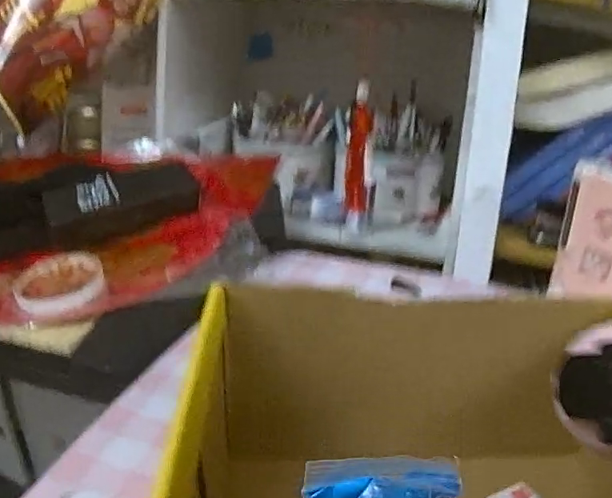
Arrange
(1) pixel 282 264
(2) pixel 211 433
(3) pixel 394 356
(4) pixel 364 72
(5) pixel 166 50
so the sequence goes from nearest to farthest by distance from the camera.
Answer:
(2) pixel 211 433, (3) pixel 394 356, (1) pixel 282 264, (5) pixel 166 50, (4) pixel 364 72

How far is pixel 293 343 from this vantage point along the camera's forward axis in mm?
323

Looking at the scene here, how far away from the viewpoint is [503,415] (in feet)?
1.12

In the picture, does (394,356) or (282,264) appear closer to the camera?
(394,356)

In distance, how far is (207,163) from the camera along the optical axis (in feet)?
2.33

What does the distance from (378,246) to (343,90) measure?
0.30 m

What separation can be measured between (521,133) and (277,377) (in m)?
0.47

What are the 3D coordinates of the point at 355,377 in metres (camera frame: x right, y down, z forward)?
(0.028, 0.072, 0.331)

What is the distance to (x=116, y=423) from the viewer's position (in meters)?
0.38

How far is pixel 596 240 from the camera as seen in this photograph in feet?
1.55

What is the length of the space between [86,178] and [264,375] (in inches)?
15.12

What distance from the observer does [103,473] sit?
33.6 centimetres

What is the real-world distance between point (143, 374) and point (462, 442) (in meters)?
0.24

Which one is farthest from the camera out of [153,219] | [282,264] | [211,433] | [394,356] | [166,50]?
[166,50]

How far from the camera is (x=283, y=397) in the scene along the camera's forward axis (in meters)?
0.33

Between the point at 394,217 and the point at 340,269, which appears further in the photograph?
the point at 394,217

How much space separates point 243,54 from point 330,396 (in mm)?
735

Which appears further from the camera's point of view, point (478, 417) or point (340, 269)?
point (340, 269)

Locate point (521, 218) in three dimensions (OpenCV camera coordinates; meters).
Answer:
(0.248, -0.042, 0.667)

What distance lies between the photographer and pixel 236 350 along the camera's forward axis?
1.061 feet

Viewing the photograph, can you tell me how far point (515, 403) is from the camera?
0.34 m

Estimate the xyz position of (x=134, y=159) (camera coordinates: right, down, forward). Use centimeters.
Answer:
(-20.4, -11.1, 69.2)

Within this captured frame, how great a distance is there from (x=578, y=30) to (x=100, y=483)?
2.201 feet
